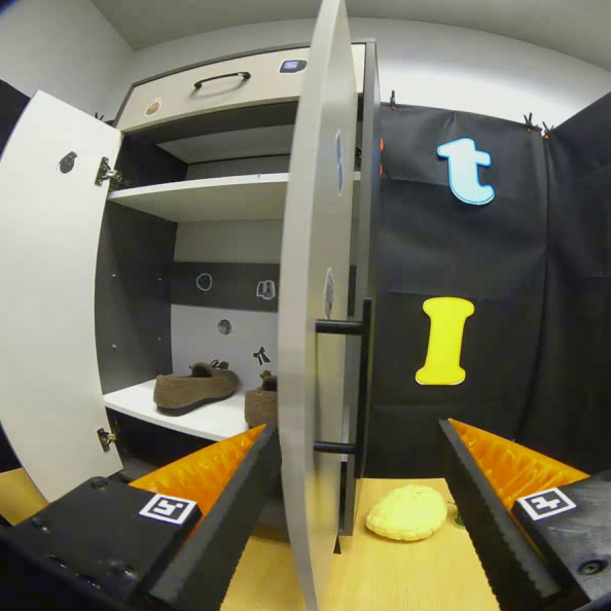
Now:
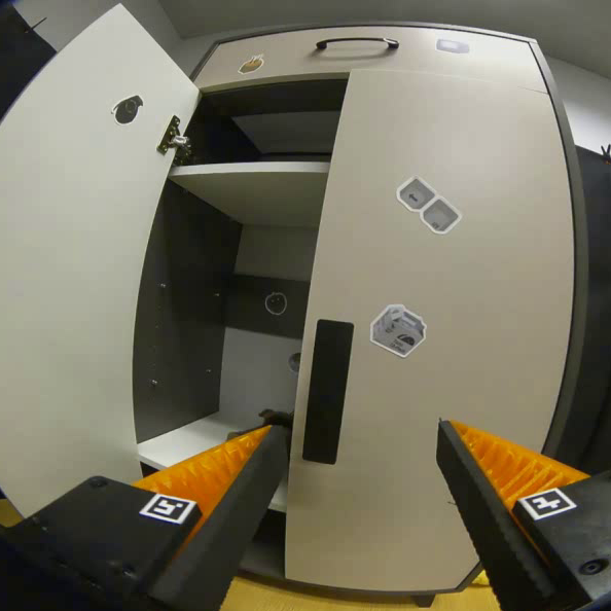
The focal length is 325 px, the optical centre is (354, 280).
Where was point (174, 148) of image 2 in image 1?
[108, 180]
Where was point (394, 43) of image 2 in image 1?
[247, 74]
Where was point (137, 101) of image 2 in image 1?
[73, 155]
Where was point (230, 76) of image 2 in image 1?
[140, 118]
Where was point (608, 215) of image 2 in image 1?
[527, 181]
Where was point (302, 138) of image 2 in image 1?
[209, 151]
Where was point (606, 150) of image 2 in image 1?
[528, 118]
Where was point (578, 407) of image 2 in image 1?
[507, 366]
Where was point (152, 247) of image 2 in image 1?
[103, 250]
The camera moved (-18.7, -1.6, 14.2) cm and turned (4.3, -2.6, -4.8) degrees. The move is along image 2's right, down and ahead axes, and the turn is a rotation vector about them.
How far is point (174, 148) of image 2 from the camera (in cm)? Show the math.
Match in image 1: (108, 180)
Lens distortion: too large to triangulate
Estimated depth ~ 36.2 cm
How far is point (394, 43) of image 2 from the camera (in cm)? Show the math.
Match in image 1: (247, 74)
Lens distortion: too large to triangulate
Estimated depth ~ 33.2 cm
